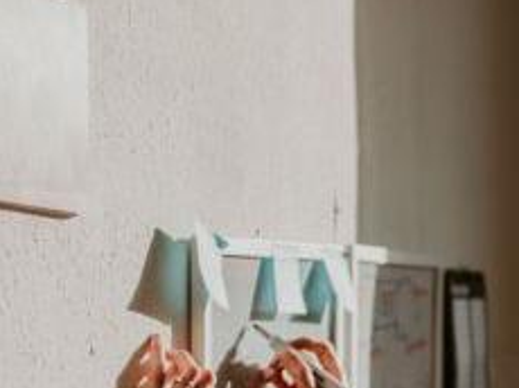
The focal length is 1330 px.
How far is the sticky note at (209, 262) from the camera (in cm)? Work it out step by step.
Edge pixels: (204, 226), (213, 305)
Physical span ≈ 8.2 cm
Span in the image = √((213 − 204)² + (305 − 226)²) = 80 px
Depth = focal length × physical span ÷ span in the image = 1330 × 8.2 ÷ 80 = 136.3 cm
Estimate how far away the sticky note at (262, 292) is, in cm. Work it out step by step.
Edge pixels: (264, 257), (264, 320)
Physical span ≈ 7.1 cm
Span in the image = 320 − 257 = 63 px
Depth = focal length × physical span ÷ span in the image = 1330 × 7.1 ÷ 63 = 149.9 cm
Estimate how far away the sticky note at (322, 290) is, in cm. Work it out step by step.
Edge pixels: (316, 260), (320, 322)
Physical span ≈ 7.5 cm
Span in the image = √((320 − 316)² + (322 − 260)²) = 62 px
Depth = focal length × physical span ÷ span in the image = 1330 × 7.5 ÷ 62 = 160.9 cm
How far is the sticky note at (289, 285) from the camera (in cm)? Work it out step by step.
Edge pixels: (284, 254), (293, 316)
Physical span ≈ 7.3 cm
Span in the image = √((293 − 284)² + (316 − 254)²) = 63 px
Depth = focal length × physical span ÷ span in the image = 1330 × 7.3 ÷ 63 = 154.1 cm
